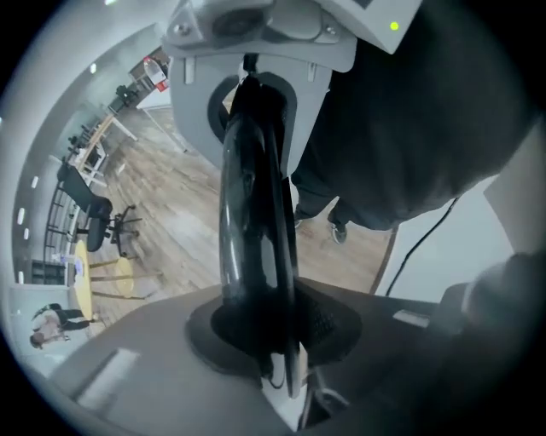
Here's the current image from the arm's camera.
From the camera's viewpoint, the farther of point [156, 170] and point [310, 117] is point [156, 170].
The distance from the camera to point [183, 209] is 1128 millimetres.
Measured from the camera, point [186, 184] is 1209 millimetres away.
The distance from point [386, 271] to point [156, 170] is 2684 millimetres.
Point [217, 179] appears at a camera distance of 1185 millimetres.
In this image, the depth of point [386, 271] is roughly 738 millimetres.
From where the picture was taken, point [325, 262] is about 899 millimetres away.
